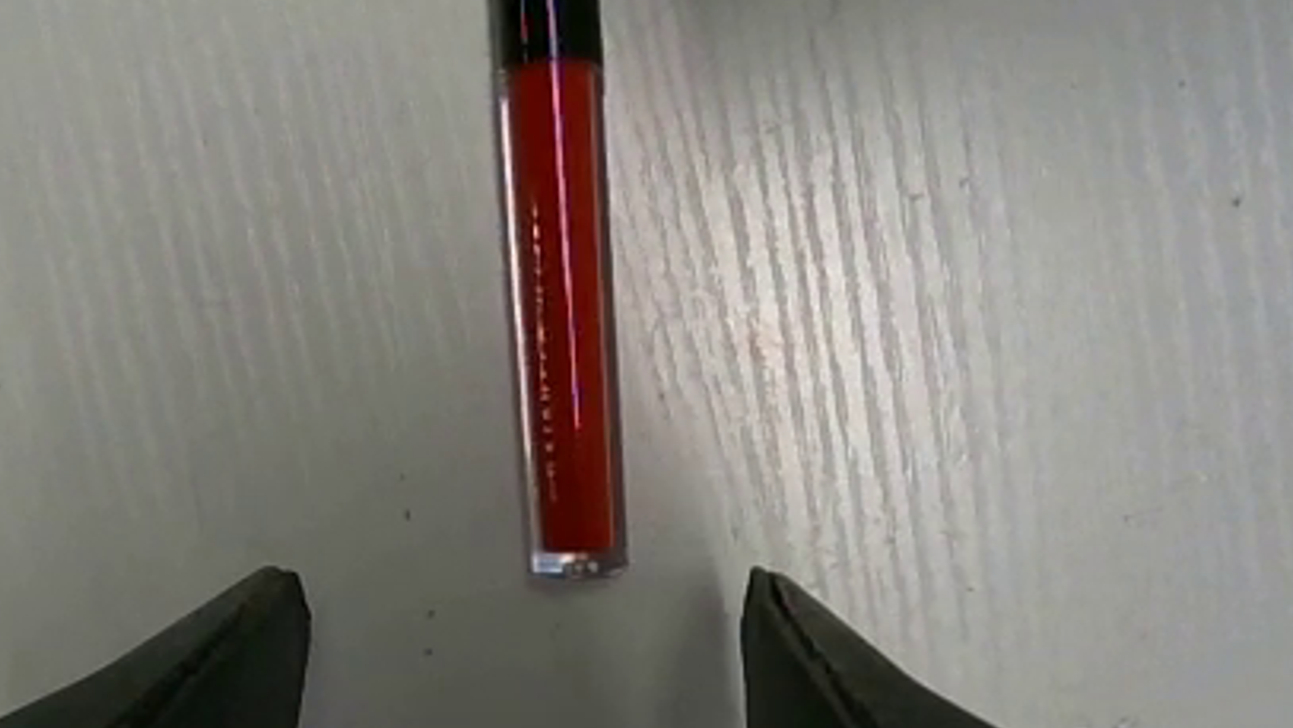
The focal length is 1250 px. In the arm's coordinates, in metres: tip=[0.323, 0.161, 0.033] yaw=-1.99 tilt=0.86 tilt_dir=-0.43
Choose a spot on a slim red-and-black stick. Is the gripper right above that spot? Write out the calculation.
Slim red-and-black stick: pixel (560, 160)
Going straight down, the gripper lands at: (524, 580)
Offset right in the picture: about 0.005 m
Offset up in the picture: about 0.055 m
Picture right, in the arm's axes = (cos(yaw), sin(yaw)) = (cos(-1.99), sin(-1.99)) = (-0.407, -0.913)
Picture up, in the arm's axes = (-sin(yaw), cos(yaw)) = (0.913, -0.407)
Move = offset right * picture right + offset up * picture up = 0.005 * (-0.407, -0.913) + 0.055 * (0.913, -0.407) = (0.048, -0.027) m
New position = tip + move = (0.323, 0.161) + (0.048, -0.027) = (0.371, 0.134) m
Distance to move = sqrt(0.048^2 + (-0.027)^2) = 0.055 m
Lined up (within 0.02 m)? 0.055 >= 0.02, so no
